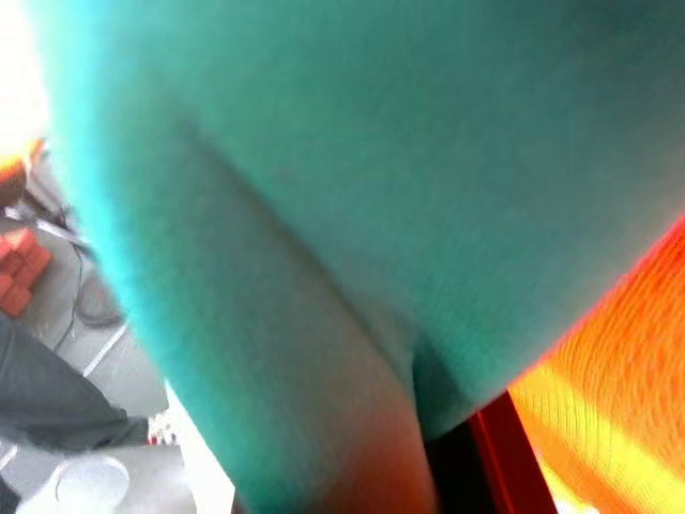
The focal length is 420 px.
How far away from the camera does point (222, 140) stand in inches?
2.29

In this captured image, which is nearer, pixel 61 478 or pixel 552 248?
pixel 552 248

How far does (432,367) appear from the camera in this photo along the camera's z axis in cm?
6.4

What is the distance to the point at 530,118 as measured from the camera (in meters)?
0.060

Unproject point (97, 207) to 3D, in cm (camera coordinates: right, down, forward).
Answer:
(-3.3, -0.7, 5.9)

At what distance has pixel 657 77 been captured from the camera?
0.198 feet

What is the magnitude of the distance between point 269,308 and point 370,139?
0.027 meters

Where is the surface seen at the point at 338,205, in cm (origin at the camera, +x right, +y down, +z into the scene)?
(0.0, -0.7, 6.0)

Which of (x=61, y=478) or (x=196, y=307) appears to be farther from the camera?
(x=61, y=478)

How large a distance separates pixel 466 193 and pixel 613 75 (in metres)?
0.027

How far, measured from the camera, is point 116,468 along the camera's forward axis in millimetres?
320

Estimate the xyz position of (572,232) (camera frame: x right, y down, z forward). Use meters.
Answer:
(0.035, -0.004, 0.062)

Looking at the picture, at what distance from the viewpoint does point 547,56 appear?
0.193 ft

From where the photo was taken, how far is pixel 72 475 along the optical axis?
307mm

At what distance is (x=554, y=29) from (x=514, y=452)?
6.2 cm

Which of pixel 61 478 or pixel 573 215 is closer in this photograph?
pixel 573 215

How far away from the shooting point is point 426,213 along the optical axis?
2.38 inches

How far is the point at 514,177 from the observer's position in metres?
0.060

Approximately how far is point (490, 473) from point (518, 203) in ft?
0.130
